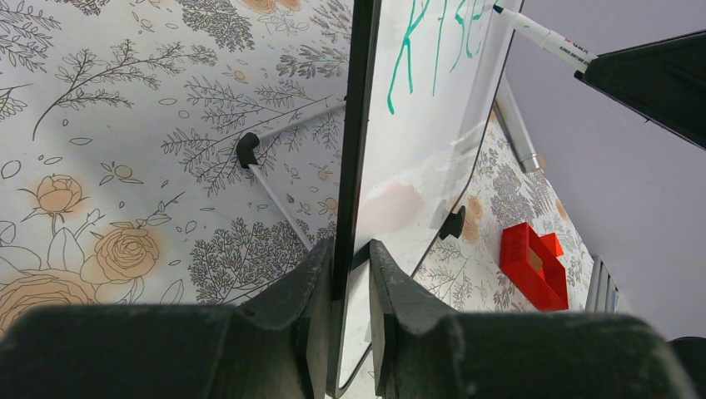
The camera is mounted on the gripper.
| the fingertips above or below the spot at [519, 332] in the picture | Above. |
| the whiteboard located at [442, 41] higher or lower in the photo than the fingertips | Higher. |
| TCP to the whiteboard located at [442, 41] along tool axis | 5.6 cm. |
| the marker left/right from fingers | Right: 11.5 cm. |
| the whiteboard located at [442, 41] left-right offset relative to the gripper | Right: 3.6 cm. |
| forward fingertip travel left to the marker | 11.9 cm. |
